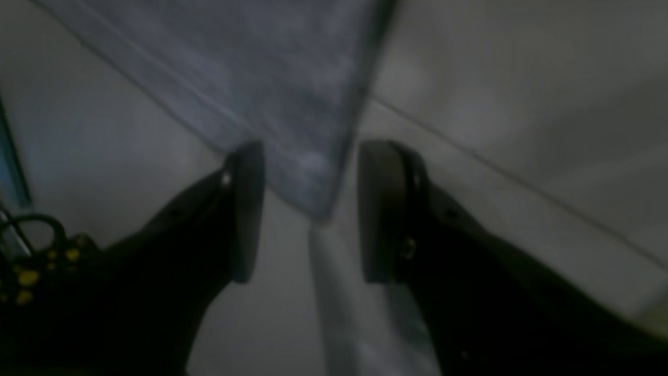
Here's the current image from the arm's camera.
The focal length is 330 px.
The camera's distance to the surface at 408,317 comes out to 0.137 meters.
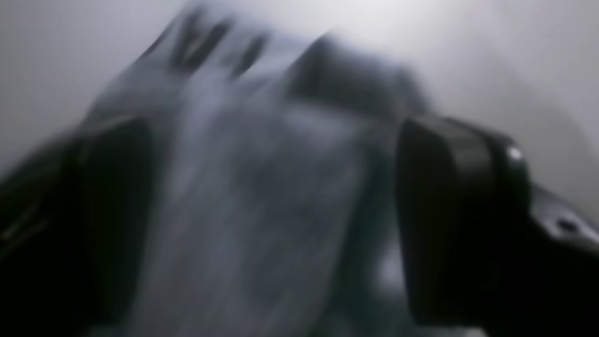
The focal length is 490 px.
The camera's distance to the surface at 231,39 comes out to 0.268 meters.
